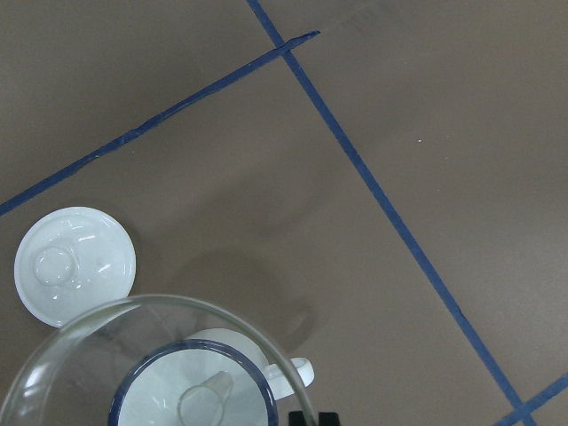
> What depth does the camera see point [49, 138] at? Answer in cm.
39.3
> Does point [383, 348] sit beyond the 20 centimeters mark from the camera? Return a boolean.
true
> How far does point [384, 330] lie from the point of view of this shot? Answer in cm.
36.5
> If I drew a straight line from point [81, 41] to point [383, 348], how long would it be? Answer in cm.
41.0
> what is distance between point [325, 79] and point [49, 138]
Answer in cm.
27.0
